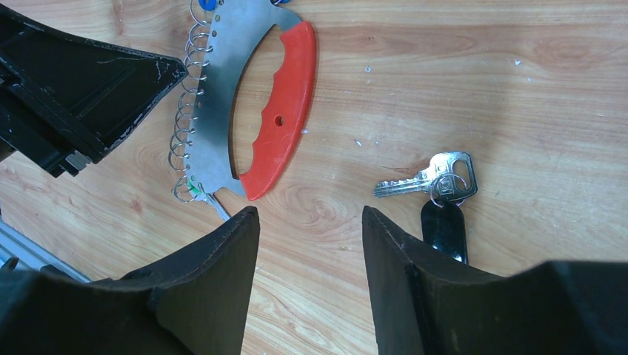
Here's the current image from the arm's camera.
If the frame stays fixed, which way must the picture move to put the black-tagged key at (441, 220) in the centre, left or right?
left
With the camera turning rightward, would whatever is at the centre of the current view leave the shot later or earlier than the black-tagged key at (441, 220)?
earlier
